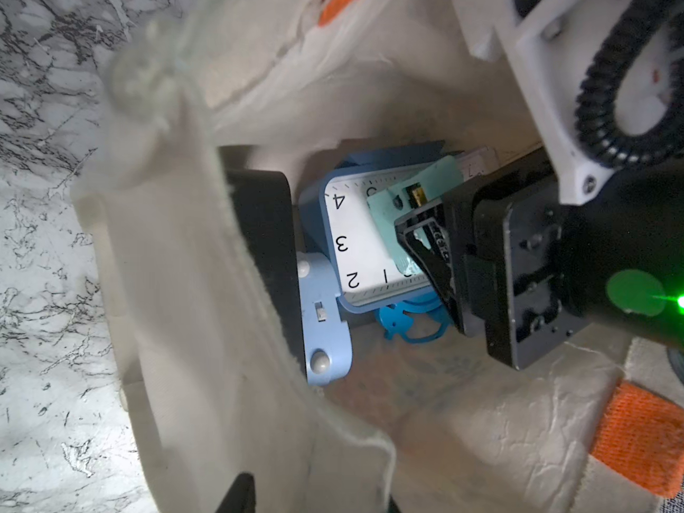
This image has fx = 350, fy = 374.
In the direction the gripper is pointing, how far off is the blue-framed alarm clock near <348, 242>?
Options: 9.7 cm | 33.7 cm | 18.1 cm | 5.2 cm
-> 18.1 cm
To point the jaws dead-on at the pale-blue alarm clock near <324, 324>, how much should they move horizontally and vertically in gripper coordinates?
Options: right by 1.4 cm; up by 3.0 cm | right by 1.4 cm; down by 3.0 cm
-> right by 1.4 cm; down by 3.0 cm
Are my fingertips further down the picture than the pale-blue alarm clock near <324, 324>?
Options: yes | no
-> yes
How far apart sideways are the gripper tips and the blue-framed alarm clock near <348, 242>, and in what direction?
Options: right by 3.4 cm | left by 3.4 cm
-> right by 3.4 cm
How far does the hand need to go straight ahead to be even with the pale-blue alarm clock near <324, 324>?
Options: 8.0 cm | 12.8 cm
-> 12.8 cm
